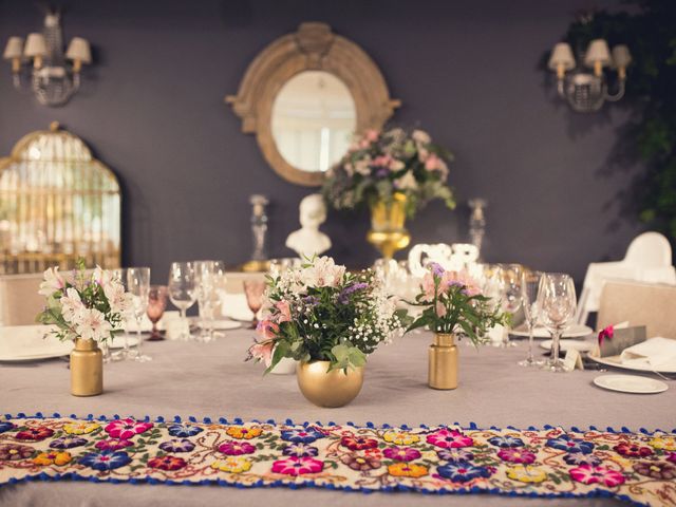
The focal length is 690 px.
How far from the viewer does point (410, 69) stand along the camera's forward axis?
481 cm

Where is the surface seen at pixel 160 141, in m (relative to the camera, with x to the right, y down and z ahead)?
(-1.27, -0.80, 4.90)

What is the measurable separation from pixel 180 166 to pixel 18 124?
1175 millimetres

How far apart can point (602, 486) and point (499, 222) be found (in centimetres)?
399

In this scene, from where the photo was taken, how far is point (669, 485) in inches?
38.8

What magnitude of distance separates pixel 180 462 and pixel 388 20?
14.0ft

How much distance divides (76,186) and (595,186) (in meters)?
3.61

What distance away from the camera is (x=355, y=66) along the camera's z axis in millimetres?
4723

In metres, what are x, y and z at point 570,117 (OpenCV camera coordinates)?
(1.64, -0.96, 4.84)

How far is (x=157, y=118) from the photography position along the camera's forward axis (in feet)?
16.1

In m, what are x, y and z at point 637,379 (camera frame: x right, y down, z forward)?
(0.69, 0.29, 1.58)

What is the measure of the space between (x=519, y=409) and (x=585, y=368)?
0.47 m

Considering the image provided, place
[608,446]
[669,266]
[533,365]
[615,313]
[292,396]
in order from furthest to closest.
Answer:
[669,266] > [615,313] > [533,365] > [292,396] > [608,446]

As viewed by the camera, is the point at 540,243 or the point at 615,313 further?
the point at 540,243

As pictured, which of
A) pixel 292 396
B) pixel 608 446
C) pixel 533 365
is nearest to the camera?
pixel 608 446

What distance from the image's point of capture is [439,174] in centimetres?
434

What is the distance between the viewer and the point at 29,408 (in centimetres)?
134

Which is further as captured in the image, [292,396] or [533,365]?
[533,365]

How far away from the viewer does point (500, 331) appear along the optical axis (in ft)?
6.78

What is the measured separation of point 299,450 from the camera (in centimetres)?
109

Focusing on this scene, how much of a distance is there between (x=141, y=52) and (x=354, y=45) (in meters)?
1.51

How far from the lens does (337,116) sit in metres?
4.78

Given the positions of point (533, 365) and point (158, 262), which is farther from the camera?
point (158, 262)
